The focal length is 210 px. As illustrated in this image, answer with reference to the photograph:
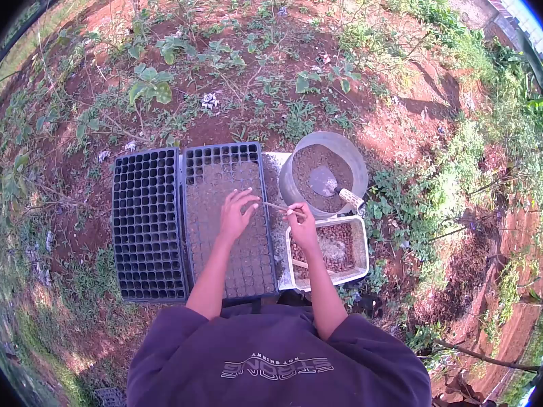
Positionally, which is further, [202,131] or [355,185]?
[202,131]

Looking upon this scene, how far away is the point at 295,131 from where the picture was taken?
4.955 feet

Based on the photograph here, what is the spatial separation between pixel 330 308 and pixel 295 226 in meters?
0.22

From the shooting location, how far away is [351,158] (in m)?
0.63

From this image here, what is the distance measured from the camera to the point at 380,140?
5.894 ft

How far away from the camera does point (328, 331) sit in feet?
1.24

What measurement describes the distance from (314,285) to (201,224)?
397mm

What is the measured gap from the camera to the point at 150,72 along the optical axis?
358 millimetres

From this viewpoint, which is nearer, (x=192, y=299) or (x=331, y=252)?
(x=192, y=299)

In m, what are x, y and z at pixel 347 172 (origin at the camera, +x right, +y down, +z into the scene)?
(0.256, -0.104, 0.661)

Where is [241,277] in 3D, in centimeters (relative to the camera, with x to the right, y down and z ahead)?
(-9.5, 23.7, 63.1)

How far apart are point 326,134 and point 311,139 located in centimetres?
5.1

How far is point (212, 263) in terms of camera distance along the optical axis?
1.458 ft

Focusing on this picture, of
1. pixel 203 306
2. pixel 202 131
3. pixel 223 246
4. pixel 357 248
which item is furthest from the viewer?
pixel 202 131

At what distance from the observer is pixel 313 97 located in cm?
163.5

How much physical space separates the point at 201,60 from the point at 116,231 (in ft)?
2.24

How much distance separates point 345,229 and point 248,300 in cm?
43.2

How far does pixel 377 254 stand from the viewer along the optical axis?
140.6cm

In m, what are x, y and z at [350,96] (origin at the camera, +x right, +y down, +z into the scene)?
(0.779, -1.062, 1.762)

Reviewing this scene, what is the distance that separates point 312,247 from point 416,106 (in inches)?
108.37

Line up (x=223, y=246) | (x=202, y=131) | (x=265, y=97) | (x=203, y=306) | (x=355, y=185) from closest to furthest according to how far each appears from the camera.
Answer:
(x=203, y=306) → (x=223, y=246) → (x=355, y=185) → (x=202, y=131) → (x=265, y=97)

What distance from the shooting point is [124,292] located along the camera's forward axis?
1.820ft

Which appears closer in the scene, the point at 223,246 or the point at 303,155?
the point at 223,246
